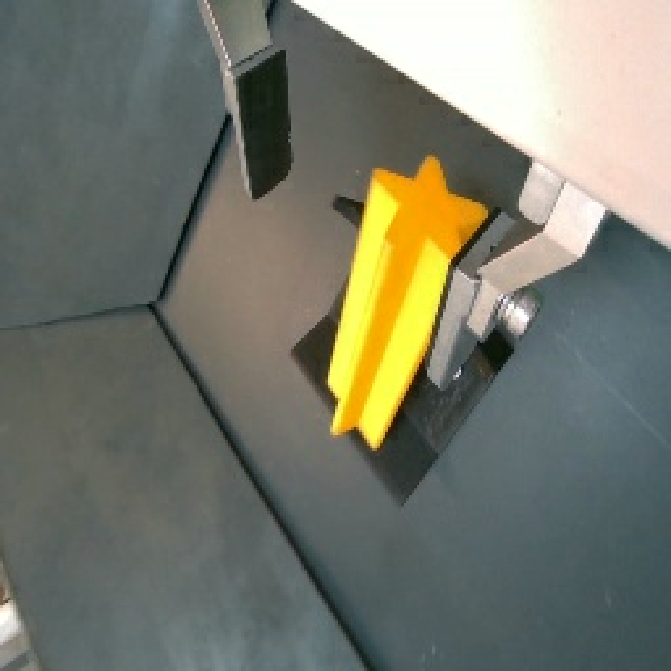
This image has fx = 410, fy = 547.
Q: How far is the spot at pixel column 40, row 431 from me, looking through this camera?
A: 40.5 centimeters
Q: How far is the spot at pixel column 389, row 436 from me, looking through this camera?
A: 29.9 centimeters
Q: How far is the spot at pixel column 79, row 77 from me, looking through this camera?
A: 35.4 centimeters
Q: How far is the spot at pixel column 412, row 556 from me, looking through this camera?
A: 31.9 centimeters
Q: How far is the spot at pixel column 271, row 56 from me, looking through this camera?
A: 13.3 centimeters
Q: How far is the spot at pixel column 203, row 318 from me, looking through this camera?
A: 42.1 centimeters
